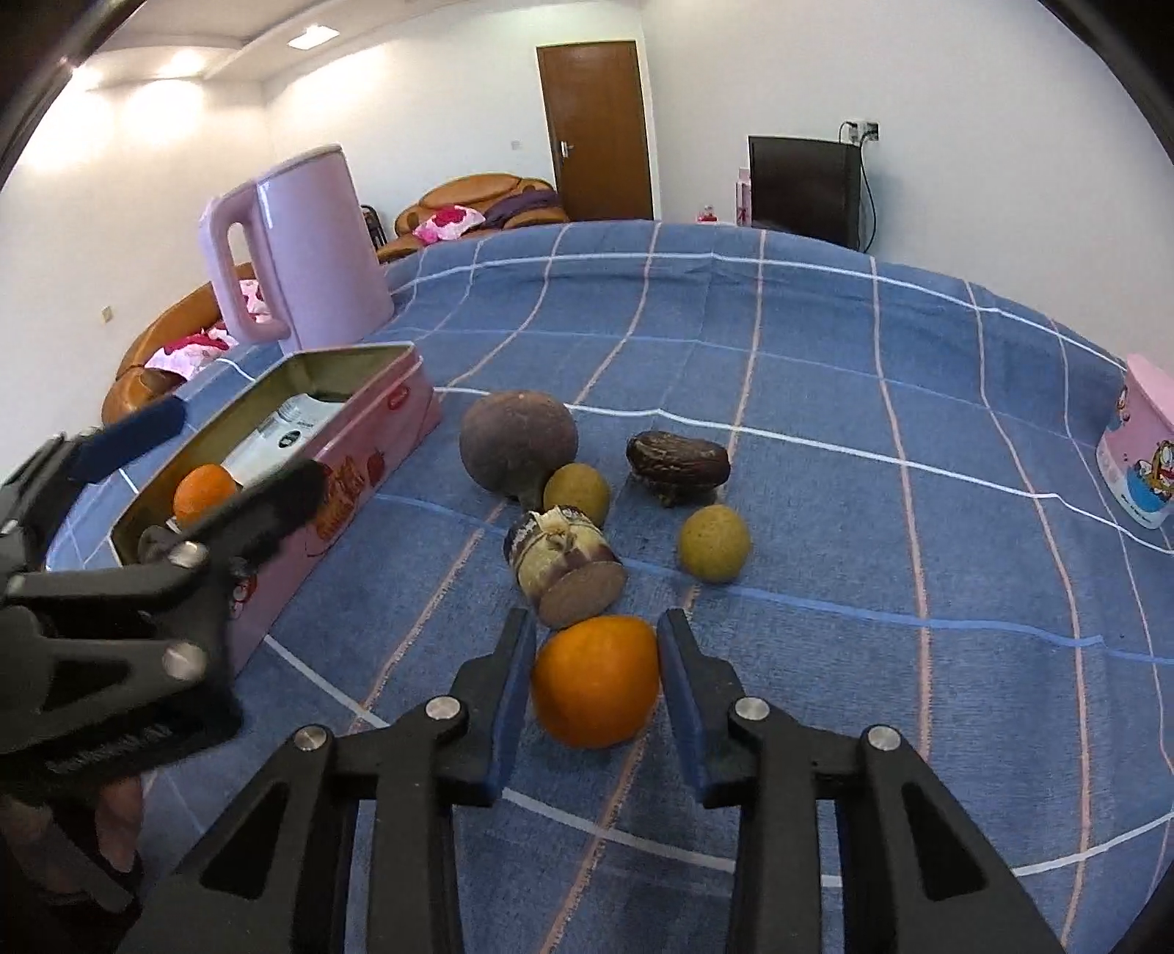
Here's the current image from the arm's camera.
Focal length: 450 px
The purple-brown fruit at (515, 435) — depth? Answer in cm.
16.9 cm
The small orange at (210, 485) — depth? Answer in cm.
19.1 cm
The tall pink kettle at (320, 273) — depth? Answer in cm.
33.0 cm
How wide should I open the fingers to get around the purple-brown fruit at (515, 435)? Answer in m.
0.044 m
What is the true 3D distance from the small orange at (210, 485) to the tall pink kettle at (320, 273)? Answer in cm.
25.4 cm
